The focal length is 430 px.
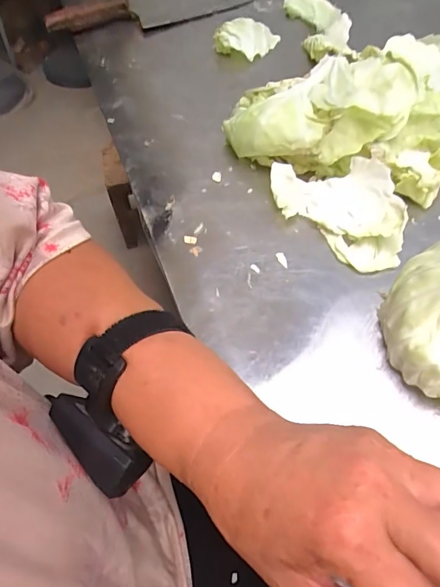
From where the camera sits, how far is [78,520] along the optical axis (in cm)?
24.8

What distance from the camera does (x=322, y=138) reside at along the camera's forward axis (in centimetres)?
34.8

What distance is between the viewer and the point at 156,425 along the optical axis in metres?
0.222

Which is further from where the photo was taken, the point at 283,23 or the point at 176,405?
the point at 283,23

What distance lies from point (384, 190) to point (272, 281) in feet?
0.375

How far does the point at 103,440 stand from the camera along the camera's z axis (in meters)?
0.260

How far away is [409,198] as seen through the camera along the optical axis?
1.178 feet

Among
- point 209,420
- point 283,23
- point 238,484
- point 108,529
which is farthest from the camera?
point 283,23

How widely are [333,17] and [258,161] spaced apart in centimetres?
34.2

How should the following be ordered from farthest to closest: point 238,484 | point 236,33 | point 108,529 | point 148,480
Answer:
1. point 236,33
2. point 148,480
3. point 108,529
4. point 238,484

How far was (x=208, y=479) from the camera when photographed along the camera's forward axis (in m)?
0.203

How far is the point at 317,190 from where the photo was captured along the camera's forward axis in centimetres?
36.1

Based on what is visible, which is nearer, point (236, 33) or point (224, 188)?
point (224, 188)

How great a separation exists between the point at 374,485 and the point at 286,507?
36 mm

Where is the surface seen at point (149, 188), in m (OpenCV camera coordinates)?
(-0.064, -0.096, 0.388)

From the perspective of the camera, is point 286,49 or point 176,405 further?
point 286,49

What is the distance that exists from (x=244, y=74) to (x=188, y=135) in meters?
0.157

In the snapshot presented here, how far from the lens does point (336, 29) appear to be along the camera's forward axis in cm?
57.2

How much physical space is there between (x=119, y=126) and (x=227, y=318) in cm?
26.6

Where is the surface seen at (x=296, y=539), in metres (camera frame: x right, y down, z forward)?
(0.030, 0.097, 0.167)

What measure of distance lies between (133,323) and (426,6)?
634 millimetres

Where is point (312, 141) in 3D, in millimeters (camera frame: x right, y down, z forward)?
(76, -126, 351)

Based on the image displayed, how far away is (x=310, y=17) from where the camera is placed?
60.4cm
